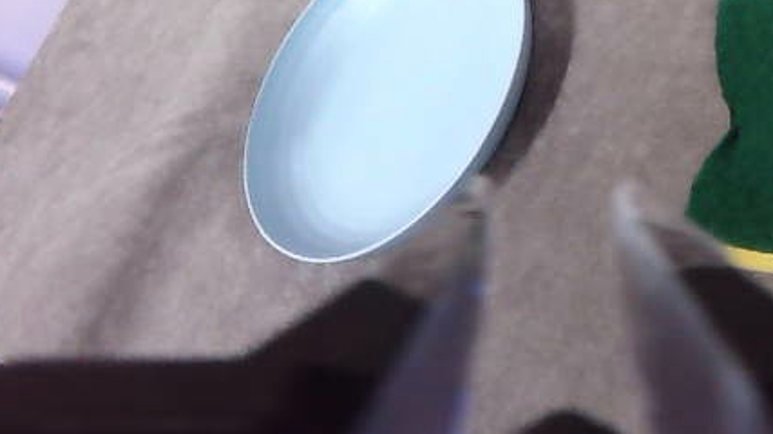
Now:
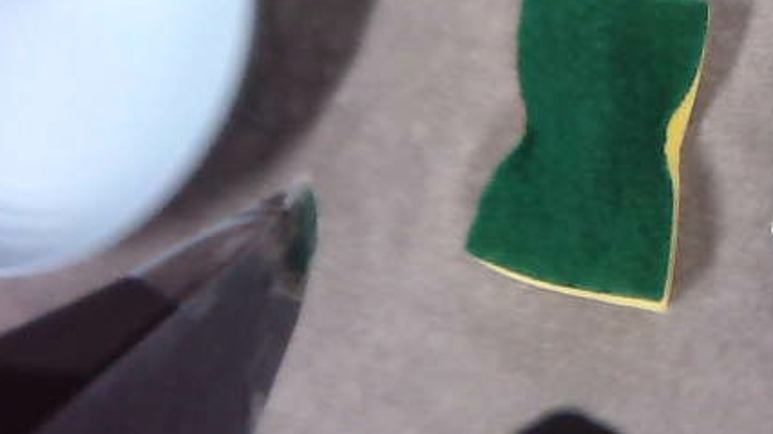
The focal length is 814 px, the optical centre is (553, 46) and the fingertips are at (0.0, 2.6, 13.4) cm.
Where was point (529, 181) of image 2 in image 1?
[734, 164]
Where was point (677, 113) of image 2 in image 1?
out of view
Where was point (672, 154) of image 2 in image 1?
out of view
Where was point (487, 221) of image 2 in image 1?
[698, 203]
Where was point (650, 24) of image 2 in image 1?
out of view
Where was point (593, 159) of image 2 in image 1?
out of view
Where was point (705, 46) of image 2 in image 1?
out of view
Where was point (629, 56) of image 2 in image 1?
out of view
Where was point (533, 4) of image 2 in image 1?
[725, 13]
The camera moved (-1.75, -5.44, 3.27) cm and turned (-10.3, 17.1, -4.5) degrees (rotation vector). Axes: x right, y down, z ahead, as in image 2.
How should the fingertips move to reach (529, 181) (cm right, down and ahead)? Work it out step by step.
Match in image 1: (734, 164)
Lens distortion: small
Without the rotation = (734, 164) rotated by (10.3, -17.1, 4.5) degrees = (483, 19)
Shift in y = 19 - 181 = -162 px
Pixels from centre = 19 - 46 = -27 px
Depth = (focal length × move down - pixels from centre × move ahead) / shift = (814 × (-5.44) - (-27) × 3.27) / (-162) = (-4428.16 - (-88.29)) / (-162) = -4339.87 / (-162) = 26.8 cm
Right of the camera = (x - centre x) × depth / focal length = (529 - 553) × 26.8 / 814 = -0.8 cm
Down from the camera = (y - centre y) × depth / focal length = (181 - 46) × 26.8 / 814 = 4.4 cm
From the fingertips = (right, down, depth) - fingertips = (-0.8, 4.4, 26.8) - (0.0, 2.6, 13.4) = (-0.8, 1.8, 13.4) cm
Would closing now pinch that exact spot? no
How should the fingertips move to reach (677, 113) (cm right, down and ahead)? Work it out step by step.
Match in image 1: out of view, so can't triangulate
Depth ≈ 27.0 cm
Right of the camera = (x - centre x) × depth / focal length = (677 - 553) × 27.0 / 814 = 4.1 cm
Down from the camera = (y - centre y) × depth / focal length = (113 - 46) × 27.0 / 814 = 2.2 cm
From the fingertips = (right, down, depth) - fingertips = (4.1, 2.2, 27.0) - (0.0, 2.6, 13.4) = (4.1, -0.4, 13.6) cm
Would closing now pinch that exact spot? no
